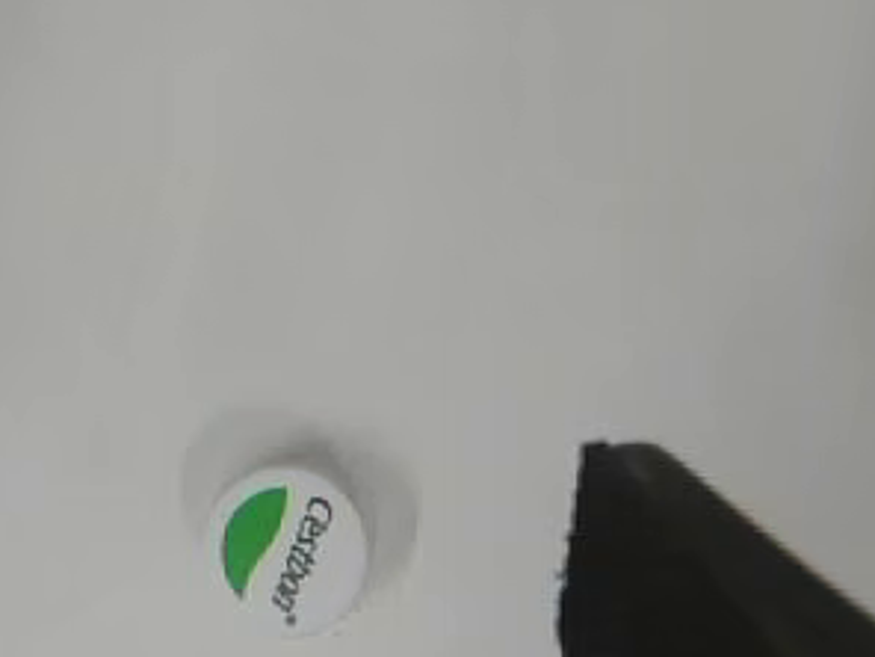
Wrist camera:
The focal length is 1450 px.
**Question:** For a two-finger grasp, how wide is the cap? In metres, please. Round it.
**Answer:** 0.03 m

